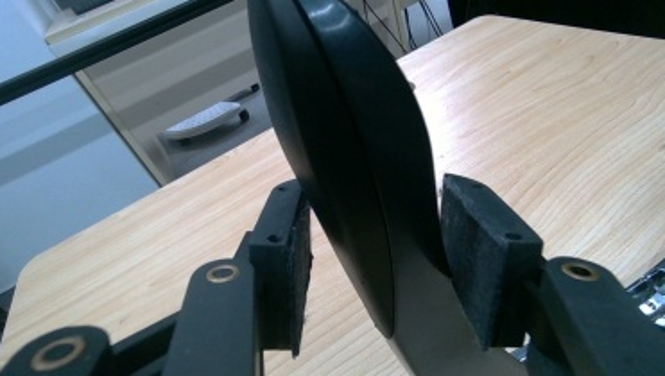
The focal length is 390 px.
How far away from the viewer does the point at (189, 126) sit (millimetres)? 1930 millimetres
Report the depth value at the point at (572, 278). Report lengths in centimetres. 6.4 centimetres
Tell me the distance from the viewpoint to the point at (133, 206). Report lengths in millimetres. 534 millimetres
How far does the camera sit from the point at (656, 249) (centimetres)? 27.0 centimetres
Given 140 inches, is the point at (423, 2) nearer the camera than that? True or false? true
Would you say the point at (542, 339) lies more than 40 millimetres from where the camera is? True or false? true
